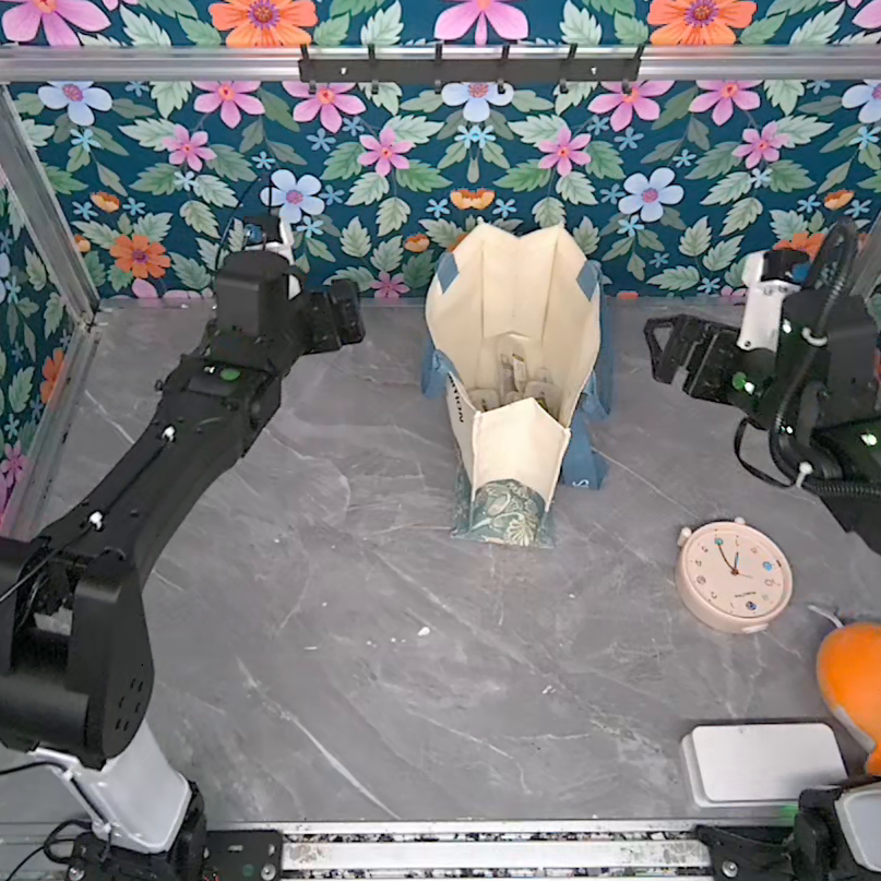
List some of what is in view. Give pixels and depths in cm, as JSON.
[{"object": "pink round alarm clock", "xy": [735, 574], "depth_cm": 92.5}, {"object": "black hook rail", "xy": [413, 70], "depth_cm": 93.9}, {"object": "white rectangular box", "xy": [728, 764], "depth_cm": 78.5}]
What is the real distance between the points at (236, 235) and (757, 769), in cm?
92.8
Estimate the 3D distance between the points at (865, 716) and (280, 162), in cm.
93.1
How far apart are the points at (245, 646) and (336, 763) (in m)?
0.167
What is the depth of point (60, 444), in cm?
109.7
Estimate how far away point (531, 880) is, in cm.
76.7
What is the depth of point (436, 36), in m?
0.942
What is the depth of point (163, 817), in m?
0.632
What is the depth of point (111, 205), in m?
1.136
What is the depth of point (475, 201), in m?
1.131
